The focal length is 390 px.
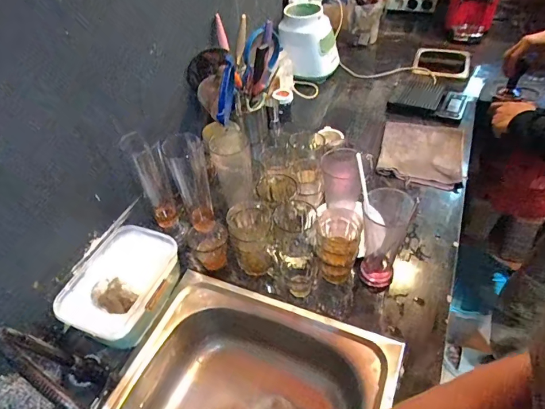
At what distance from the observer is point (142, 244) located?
0.699m

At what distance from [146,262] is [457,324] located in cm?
133.9

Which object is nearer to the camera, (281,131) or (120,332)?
(120,332)

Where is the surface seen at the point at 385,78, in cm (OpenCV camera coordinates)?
(35.7, -39.9, 122.0)

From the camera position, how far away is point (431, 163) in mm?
897

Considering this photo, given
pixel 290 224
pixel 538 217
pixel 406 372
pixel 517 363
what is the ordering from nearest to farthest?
pixel 517 363
pixel 406 372
pixel 290 224
pixel 538 217

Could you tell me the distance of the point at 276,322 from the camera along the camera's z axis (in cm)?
67.2

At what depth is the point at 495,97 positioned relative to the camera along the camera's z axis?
3.404 ft

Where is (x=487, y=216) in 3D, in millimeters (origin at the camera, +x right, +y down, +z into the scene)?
(788, 44, 1427)

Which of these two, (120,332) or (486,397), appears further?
(120,332)

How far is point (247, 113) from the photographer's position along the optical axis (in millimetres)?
951

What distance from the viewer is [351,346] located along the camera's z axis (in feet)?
2.034

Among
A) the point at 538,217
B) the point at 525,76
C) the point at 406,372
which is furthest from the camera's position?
the point at 538,217

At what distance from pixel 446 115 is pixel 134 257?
0.855 m

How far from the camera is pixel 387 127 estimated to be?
1006 millimetres

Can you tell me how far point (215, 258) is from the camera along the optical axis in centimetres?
74.4

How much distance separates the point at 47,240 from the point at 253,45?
2.093 ft

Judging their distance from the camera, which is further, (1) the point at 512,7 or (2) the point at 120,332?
(1) the point at 512,7

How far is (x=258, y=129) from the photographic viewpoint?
100.2 cm

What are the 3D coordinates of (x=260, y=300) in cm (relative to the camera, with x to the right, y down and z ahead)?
(-2.1, 16.9, 67.8)

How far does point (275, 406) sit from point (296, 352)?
0.095m

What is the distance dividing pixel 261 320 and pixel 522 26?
1660 millimetres

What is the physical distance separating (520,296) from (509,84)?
0.569 metres
